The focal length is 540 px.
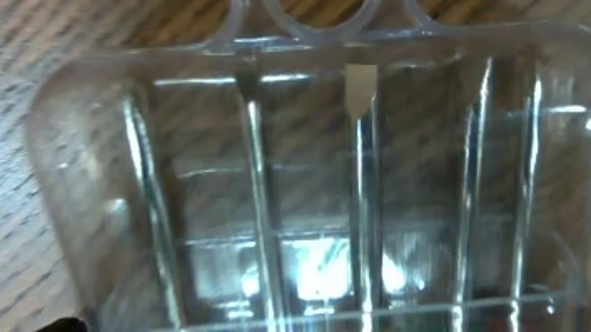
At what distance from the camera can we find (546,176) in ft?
0.280

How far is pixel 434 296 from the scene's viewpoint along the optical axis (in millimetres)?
94

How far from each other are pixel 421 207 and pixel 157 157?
0.141 ft

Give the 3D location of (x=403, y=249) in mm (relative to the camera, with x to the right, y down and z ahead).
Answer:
(18, 14, 91)

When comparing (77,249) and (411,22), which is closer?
(411,22)

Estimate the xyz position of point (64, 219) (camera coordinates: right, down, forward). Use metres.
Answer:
(-0.038, 0.009, 0.095)

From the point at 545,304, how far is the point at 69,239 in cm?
8.5

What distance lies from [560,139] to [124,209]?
0.072 m

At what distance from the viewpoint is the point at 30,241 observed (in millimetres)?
98

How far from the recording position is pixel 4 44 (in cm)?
8.2

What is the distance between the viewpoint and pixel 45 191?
0.093m

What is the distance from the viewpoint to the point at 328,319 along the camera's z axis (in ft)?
0.314

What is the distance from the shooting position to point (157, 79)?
0.082 metres

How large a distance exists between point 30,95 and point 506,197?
2.99 inches

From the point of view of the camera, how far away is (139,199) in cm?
9.1

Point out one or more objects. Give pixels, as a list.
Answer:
- clear screwdriver case (348, 186)
